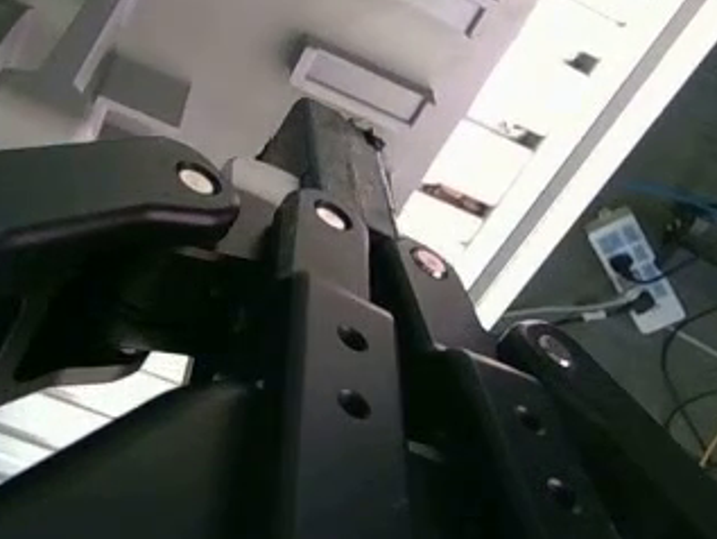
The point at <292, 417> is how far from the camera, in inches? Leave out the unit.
3.1
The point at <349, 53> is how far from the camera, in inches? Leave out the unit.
13.9
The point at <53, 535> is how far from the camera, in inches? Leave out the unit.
2.5
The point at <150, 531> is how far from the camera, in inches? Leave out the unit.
2.8
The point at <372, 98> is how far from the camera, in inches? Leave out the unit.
14.1
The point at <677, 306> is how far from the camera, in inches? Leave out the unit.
58.3
